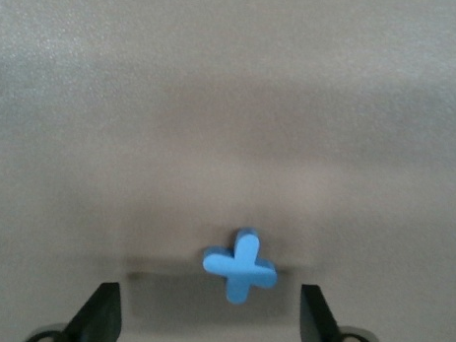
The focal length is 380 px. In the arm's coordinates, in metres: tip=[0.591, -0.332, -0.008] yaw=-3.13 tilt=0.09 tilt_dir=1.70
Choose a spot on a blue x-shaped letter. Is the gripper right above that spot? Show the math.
Blue x-shaped letter: pixel (240, 265)
Going straight down, the gripper lands at: (209, 312)
Gap right in the image ≈ 0.013 m
Gap up in the image ≈ 0.026 m
Image right, in the arm's axes = (cos(yaw), sin(yaw)) = (cos(-3.13), sin(-3.13)) = (-1.000, -0.012)
Image up, in the arm's axes = (-sin(yaw), cos(yaw)) = (0.012, -1.000)
Move = gap right × image right + gap up × image up = 0.013 × (-1.000, -0.012) + 0.026 × (0.012, -1.000) = (-0.013, -0.026) m
New position = tip + move = (0.591, -0.332) + (-0.013, -0.026) = (0.578, -0.358) m
Length of the move = √((-0.013)² + (-0.026)²) = 0.029 m
Lined up (within 0.02 m)? 0.029 ≥ 0.02, so no
